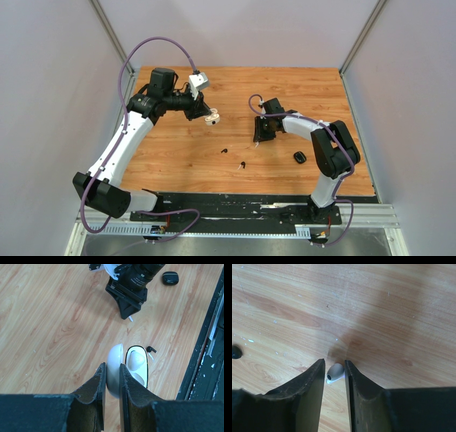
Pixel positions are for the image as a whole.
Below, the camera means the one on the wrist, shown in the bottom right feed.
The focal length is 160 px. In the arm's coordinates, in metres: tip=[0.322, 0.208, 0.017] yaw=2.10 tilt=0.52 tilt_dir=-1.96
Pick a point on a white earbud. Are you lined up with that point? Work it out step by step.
White earbud: pixel (335, 372)
Going straight down, the gripper lands at: (337, 360)
Offset right in the image ≈ 0.001 m
Offset up in the image ≈ -0.008 m
Image right, in the arm's axes = (cos(yaw), sin(yaw)) = (cos(2.10), sin(2.10)) = (-0.505, 0.863)
Image up, in the arm's axes = (-sin(yaw), cos(yaw)) = (-0.863, -0.505)
Move = offset right × image right + offset up × image up = 0.001 × (-0.505, 0.863) + (-0.008) × (-0.863, -0.505) = (0.006, 0.005) m
New position = tip + move = (0.322, 0.208) + (0.006, 0.005) = (0.328, 0.213) m
Distance to move = √(0.006² + 0.005²) = 0.008 m
Lined up (within 0.02 m)? 0.008 < 0.02, so yes
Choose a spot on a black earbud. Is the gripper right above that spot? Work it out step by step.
Black earbud: pixel (233, 352)
Going straight down, the gripper lands at: (337, 360)
Offset right in the image ≈ -0.142 m
Offset up in the image ≈ -0.012 m (measured parallel to the ground, though from here the point appears above the landing spot)
Image right, in the arm's axes = (cos(yaw), sin(yaw)) = (cos(2.10), sin(2.10)) = (-0.505, 0.863)
Image up, in the arm's axes = (-sin(yaw), cos(yaw)) = (-0.863, -0.505)
Move = offset right × image right + offset up × image up = -0.142 × (-0.505, 0.863) + (-0.012) × (-0.863, -0.505) = (0.082, -0.116) m
New position = tip + move = (0.322, 0.208) + (0.082, -0.116) = (0.404, 0.092) m
Distance to move = √(0.082² + (-0.116)²) = 0.142 m
Lined up (within 0.02 m)? 0.142 ≥ 0.02, so no
